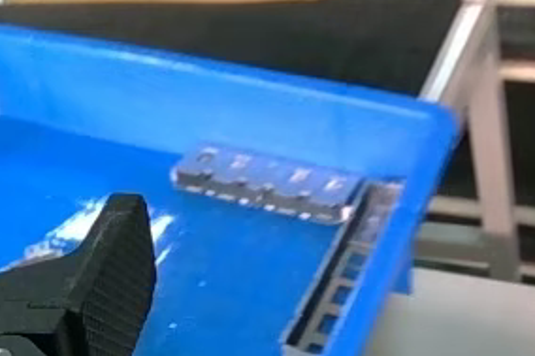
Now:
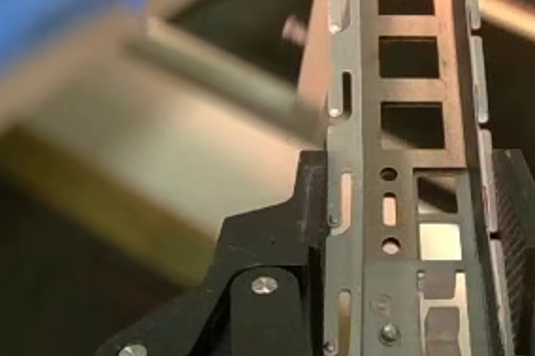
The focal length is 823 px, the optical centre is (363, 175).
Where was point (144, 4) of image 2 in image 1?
[408, 287]
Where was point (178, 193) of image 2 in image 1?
out of view
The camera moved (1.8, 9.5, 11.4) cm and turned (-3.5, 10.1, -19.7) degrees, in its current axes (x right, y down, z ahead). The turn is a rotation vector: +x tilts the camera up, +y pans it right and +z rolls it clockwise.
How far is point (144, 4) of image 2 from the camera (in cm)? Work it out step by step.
In image 1: (408, 287)
Lens distortion: small
Without the rotation = (408, 287) rotated by (3.5, -10.1, 19.7) degrees = (233, 222)
Disparity in y = 222 - 4 = 218 px
Pixels from centre = 222 - 175 = 47 px
Depth = (focal length * move down - pixels from centre * move ahead) / disparity = (823 * 9.5 - 47 * 11.4) / 218 = (7818.5 - 535.8) / 218 = 7282.7 / 218 = 33.4 cm
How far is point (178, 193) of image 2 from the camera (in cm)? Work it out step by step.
In image 1: out of view, so can't triangulate
Depth ≈ 56.2 cm
